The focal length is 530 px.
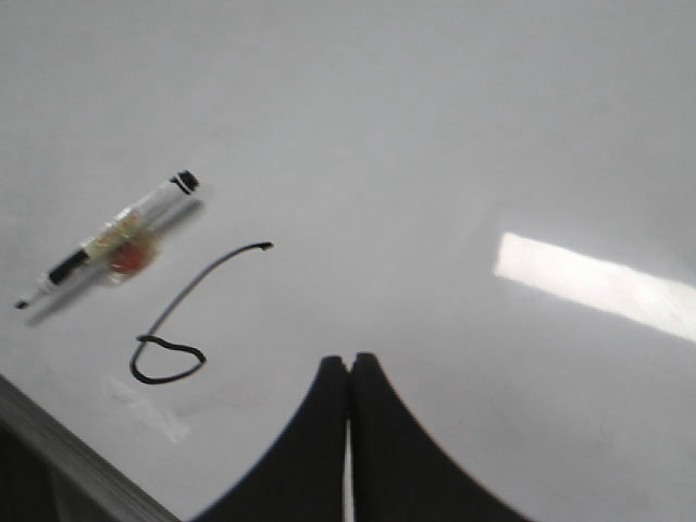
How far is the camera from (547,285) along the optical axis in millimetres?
275

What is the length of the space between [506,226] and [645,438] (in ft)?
0.396

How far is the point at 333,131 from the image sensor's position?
1.183ft

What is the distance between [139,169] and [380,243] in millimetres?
201

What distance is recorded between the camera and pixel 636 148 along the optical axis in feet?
0.954

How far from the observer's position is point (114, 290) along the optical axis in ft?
1.164

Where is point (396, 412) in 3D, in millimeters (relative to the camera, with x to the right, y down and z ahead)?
(7, 27, 87)

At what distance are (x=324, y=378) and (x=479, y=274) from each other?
20.2cm

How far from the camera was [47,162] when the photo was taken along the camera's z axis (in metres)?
0.429

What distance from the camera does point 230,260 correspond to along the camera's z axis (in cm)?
34.0

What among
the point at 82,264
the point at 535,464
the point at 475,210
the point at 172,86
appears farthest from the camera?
the point at 172,86

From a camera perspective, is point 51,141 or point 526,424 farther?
point 51,141

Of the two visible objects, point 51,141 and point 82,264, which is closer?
point 82,264

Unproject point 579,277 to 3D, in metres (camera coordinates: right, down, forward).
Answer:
(0.115, 0.014, 0.272)

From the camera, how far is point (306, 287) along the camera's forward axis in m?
0.316

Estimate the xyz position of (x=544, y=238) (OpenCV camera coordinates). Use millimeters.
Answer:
(103, -6, 286)

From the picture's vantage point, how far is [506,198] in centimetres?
30.2

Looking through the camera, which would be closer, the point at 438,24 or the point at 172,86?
the point at 438,24

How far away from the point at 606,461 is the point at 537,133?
0.178 metres

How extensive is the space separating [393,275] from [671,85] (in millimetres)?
188

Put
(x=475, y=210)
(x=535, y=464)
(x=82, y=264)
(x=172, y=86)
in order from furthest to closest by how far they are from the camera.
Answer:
(x=172, y=86)
(x=82, y=264)
(x=475, y=210)
(x=535, y=464)

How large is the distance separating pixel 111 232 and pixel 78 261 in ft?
0.090

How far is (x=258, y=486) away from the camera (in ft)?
0.224
